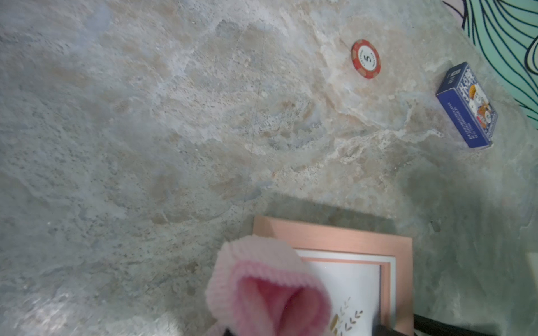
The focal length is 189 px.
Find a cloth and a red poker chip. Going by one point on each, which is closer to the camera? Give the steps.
Cloth: at (267, 291), depth ~ 7.6 cm
Red poker chip: at (366, 59), depth ~ 20.0 cm
Comparison: 7.6 < 20.0
Closer: cloth
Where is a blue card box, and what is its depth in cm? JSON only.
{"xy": [465, 107], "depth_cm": 22.9}
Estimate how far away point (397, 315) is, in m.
0.155
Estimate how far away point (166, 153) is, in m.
0.121
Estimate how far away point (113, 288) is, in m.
0.103
